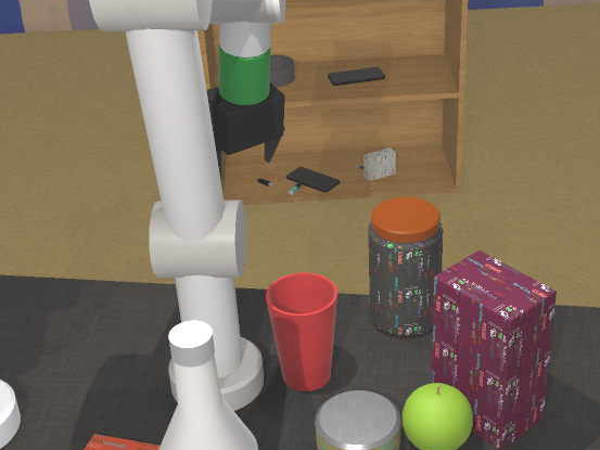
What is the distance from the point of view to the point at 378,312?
115.2 centimetres

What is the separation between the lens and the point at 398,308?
1.130 metres

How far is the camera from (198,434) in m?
0.723

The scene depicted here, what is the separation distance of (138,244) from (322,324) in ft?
5.561

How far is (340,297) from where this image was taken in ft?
4.022

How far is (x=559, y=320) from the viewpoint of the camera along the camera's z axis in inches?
45.87

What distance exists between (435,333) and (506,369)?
0.092m

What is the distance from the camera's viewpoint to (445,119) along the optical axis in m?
2.917

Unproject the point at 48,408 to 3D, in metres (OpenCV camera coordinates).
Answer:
(-0.267, 0.195, 1.090)

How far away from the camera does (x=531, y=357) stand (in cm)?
96.1

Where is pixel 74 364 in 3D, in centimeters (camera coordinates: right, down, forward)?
(-25.3, 15.7, 114.8)

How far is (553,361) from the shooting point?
1.105 meters

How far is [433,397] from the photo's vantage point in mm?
975

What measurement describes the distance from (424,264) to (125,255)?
64.55 inches

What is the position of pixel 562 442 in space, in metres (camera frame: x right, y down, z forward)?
(0.263, 0.218, 1.002)
